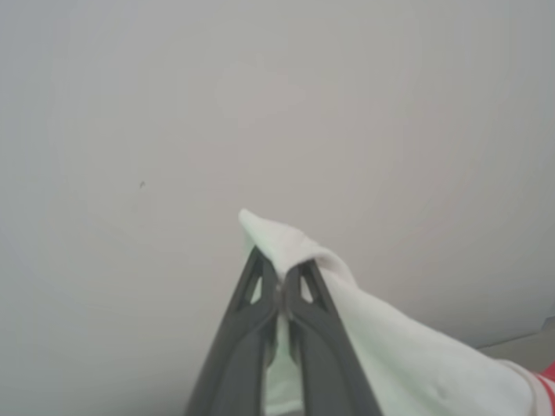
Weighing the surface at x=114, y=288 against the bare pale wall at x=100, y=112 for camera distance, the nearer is the bare pale wall at x=100, y=112.
